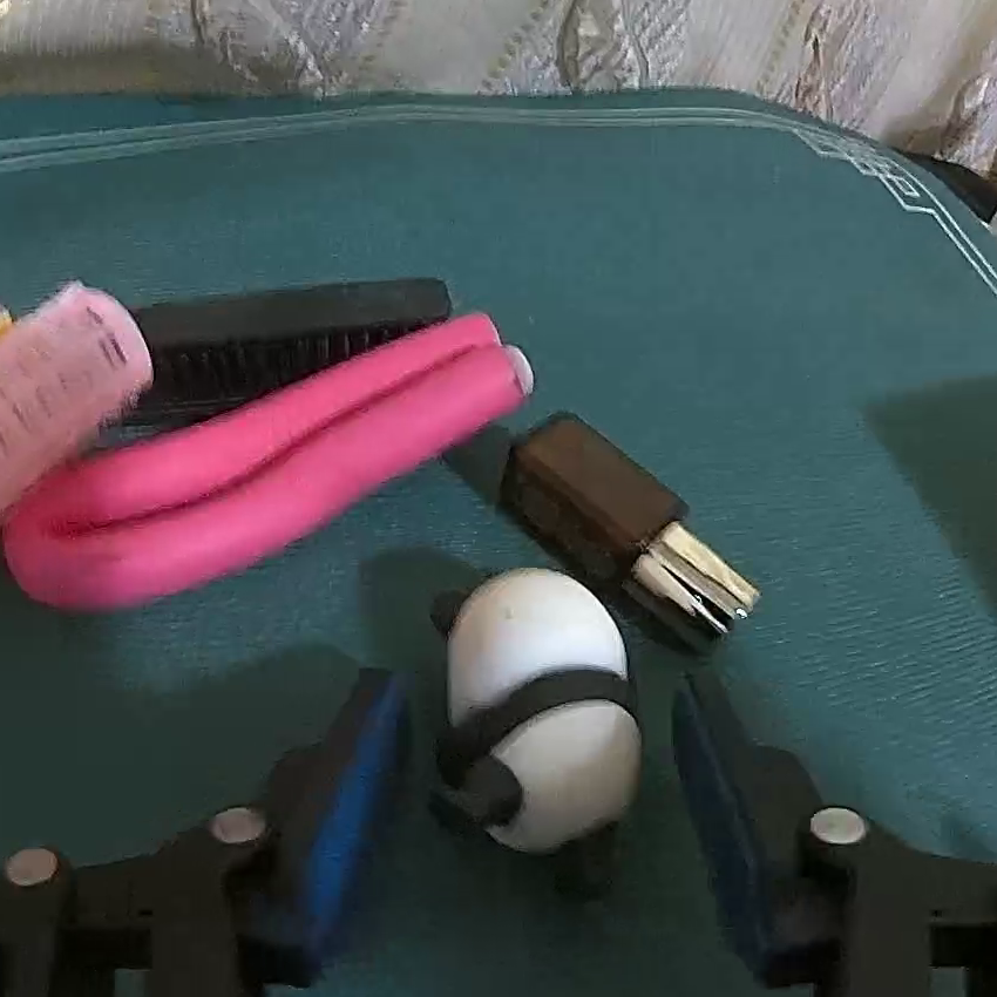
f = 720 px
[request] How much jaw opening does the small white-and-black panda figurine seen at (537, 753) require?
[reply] Something like 1.2 inches.
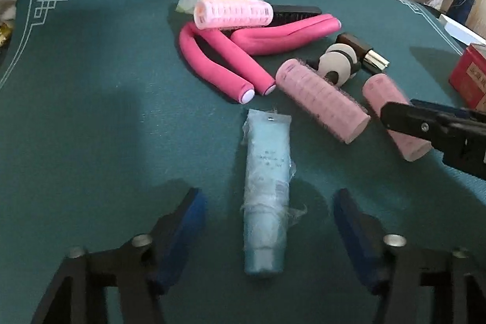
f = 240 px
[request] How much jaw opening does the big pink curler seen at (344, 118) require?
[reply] Something like 1.0 inches.
